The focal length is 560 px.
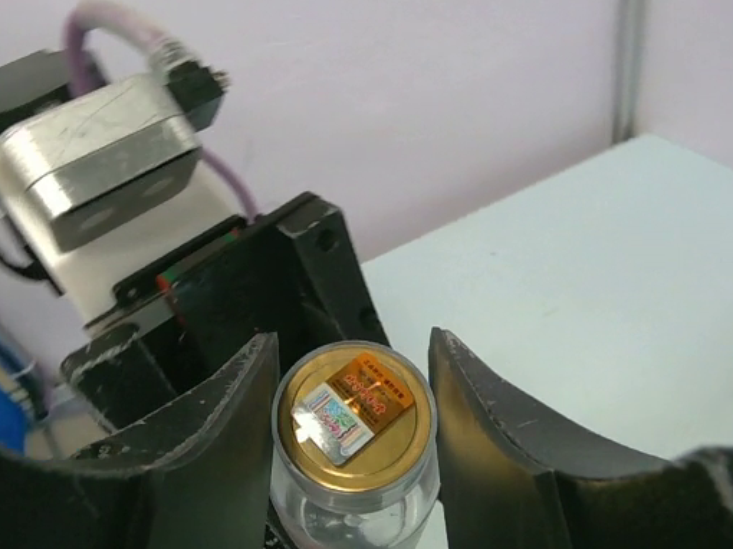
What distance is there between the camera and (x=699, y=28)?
0.78 m

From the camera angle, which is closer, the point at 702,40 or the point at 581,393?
the point at 581,393

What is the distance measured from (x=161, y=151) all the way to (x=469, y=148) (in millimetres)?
790

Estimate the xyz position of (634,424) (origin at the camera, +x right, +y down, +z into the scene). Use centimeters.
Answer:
(26.7, 15.0, 55.9)

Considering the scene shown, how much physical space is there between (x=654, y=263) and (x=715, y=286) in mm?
74

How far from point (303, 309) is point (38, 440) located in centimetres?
70.2

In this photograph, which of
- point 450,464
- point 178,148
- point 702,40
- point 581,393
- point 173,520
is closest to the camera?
point 173,520

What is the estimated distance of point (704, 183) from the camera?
819 mm

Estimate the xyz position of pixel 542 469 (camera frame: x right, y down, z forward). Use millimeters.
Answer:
(19, 22, 62)

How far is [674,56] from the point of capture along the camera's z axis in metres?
0.83

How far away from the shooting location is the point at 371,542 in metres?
0.13

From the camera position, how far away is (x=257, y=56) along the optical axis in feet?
2.26

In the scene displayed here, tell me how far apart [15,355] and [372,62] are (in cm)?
61.8

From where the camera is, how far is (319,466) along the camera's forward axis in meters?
0.12

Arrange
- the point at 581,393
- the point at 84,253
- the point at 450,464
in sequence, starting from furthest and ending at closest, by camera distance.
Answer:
the point at 581,393 → the point at 84,253 → the point at 450,464

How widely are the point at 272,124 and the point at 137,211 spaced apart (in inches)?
23.51

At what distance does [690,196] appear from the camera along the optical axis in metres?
0.80

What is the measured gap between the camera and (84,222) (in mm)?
150

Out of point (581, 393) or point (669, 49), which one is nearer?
point (581, 393)

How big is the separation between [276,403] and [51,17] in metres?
0.62

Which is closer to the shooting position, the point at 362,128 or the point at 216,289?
the point at 216,289

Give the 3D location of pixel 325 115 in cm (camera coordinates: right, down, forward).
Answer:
(-5.6, -21.5, 76.3)

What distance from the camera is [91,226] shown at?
0.16 metres
